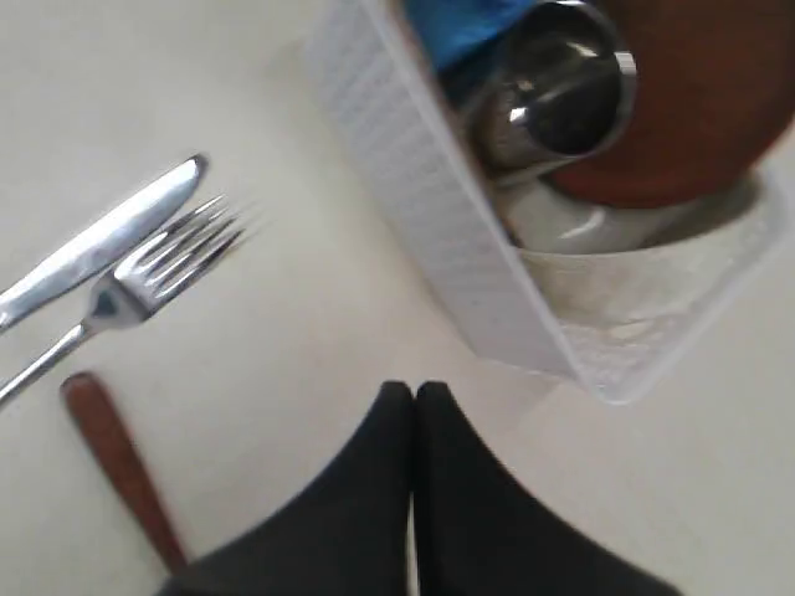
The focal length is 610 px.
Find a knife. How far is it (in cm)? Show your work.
Pixel: (103, 242)
Endpoints: (90, 227), (114, 261)
Span in pixels = sqrt((114 - 90)**2 + (261 - 227)**2) = 42 px
Physical span ~ 1.7 cm
Distance from the camera = focal length * physical span / span in pixels = 610 * 1.7 / 42 = 24.7 cm
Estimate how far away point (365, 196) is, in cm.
30.5
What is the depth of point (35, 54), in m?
0.256
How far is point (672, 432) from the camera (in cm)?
36.5
